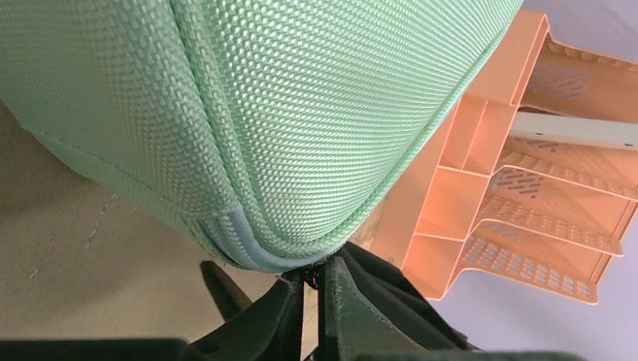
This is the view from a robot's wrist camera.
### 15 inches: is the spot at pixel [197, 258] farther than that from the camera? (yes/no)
no

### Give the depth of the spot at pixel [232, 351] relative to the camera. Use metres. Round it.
approximately 0.07 metres

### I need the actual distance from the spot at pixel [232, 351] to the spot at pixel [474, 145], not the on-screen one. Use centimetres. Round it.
approximately 41 centimetres

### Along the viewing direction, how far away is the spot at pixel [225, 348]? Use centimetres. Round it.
approximately 7 centimetres

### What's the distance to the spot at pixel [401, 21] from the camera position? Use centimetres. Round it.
approximately 11 centimetres

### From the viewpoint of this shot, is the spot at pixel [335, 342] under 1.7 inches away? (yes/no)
no

